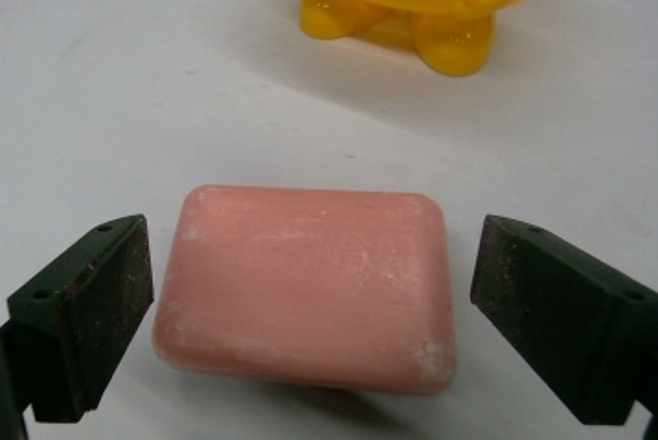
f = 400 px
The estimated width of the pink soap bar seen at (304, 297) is 0.07 m.
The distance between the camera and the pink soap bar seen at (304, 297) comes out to 0.10 m.
